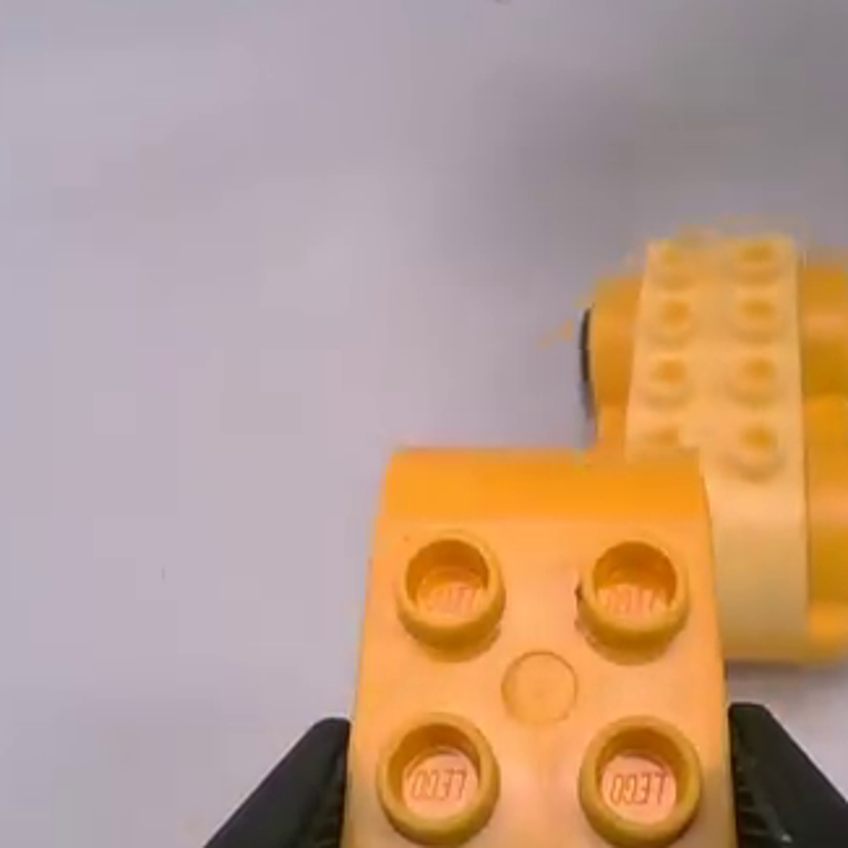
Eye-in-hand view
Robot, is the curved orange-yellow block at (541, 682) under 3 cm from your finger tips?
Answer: Yes.
